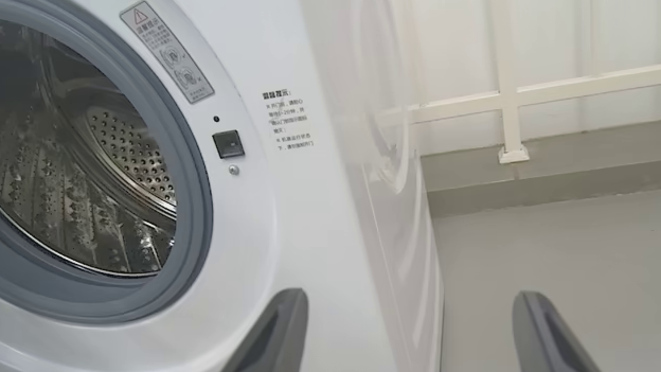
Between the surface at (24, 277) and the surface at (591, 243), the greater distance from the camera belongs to the surface at (591, 243).
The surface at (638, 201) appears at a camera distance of 41.5 in.
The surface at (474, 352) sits 30.4 in from the camera.
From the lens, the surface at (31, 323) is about 22.7 in away.
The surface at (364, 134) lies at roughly 18.7 in from the camera.
